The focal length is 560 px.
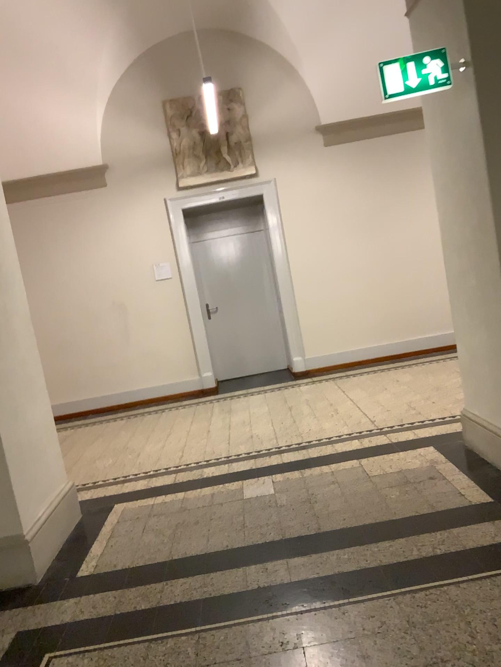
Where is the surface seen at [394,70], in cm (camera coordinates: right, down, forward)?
(75, -133, 288)

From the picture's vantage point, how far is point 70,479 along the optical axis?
14.2 feet

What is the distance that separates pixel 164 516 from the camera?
134 inches

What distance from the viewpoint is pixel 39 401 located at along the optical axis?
11.0 ft

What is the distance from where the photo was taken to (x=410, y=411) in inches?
182

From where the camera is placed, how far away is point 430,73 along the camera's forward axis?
9.46 ft

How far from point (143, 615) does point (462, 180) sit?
2.76 meters

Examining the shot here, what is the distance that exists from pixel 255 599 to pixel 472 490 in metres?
1.38

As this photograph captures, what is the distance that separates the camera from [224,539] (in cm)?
296

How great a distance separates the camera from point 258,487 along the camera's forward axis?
362 centimetres

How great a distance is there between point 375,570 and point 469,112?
231cm

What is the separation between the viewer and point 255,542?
2.88m

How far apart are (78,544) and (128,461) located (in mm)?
1448

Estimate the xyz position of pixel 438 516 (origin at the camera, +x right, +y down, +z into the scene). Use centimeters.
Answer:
(96, 96, 282)

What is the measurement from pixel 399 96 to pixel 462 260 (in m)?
1.02

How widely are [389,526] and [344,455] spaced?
1.12 metres

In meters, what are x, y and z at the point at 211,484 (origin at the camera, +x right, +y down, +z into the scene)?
(-0.26, 1.08, 3.80)

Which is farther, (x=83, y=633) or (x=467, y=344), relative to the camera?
(x=467, y=344)

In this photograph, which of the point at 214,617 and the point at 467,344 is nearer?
the point at 214,617

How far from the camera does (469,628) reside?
6.54 feet
